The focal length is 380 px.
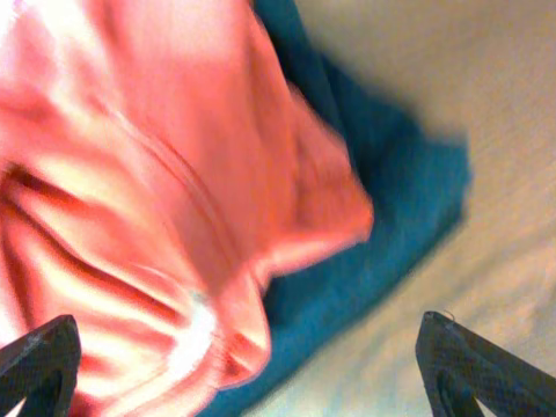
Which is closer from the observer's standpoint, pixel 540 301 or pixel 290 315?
pixel 290 315

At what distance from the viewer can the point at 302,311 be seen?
0.215m

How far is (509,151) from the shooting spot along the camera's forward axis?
0.283 metres

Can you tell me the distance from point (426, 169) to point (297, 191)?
0.255 feet

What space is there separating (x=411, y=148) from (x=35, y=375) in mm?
206

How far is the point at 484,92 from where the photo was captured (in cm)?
29.3

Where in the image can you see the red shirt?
(134, 197)

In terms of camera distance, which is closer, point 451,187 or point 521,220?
point 451,187

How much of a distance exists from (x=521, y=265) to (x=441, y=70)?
0.154m

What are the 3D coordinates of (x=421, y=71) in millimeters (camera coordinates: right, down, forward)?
(111, -107, 302)

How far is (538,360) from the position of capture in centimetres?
25.7

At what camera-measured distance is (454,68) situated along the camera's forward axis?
11.77 inches

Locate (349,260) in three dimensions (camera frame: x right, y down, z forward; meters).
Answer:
(0.040, 0.029, 0.217)

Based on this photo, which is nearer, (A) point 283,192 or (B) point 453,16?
(A) point 283,192

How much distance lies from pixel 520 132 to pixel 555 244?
8.2 cm

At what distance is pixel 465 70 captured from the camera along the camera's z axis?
0.976 ft

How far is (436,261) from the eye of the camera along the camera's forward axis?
27.6 centimetres

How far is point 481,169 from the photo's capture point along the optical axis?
0.283m
